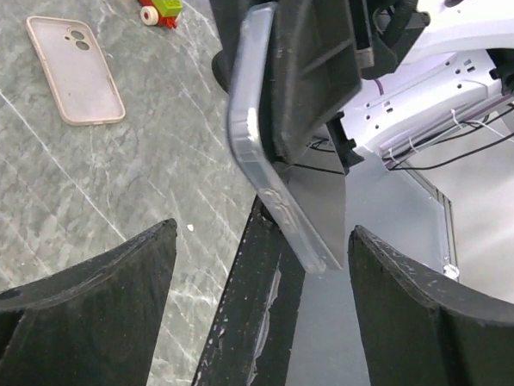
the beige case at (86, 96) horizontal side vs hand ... left
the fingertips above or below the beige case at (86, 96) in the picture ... below
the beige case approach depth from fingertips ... 29 centimetres
